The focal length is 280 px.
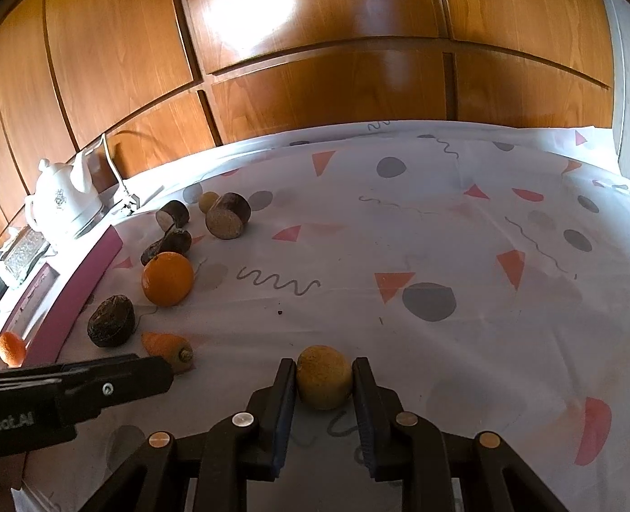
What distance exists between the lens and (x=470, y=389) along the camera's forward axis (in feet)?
0.318

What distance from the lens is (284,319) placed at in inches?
6.00

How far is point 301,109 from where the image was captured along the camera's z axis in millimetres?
397

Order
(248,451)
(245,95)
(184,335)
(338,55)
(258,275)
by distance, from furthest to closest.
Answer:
(245,95)
(338,55)
(258,275)
(184,335)
(248,451)

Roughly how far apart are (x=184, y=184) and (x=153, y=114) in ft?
0.595

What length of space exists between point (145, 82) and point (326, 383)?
558 mm

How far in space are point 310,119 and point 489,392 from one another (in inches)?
16.72

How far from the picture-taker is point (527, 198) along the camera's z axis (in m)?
0.212

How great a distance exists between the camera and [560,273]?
0.133m

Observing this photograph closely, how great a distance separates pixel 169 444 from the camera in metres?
0.057

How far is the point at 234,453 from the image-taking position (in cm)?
5.7

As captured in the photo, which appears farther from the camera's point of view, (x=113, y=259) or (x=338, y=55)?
(x=338, y=55)

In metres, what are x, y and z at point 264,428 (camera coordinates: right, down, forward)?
(-0.015, 0.049, 0.069)

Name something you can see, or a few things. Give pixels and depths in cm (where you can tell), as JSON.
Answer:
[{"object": "white teapot", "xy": [64, 196]}, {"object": "small yellow fruit", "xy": [323, 378], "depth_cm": 9.9}]

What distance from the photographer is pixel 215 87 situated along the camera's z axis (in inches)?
14.99

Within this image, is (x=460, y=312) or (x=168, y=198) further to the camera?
(x=168, y=198)

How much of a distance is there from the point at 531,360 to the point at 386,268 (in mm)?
102

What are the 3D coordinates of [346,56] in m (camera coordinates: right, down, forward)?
(0.043, -0.300, 0.335)
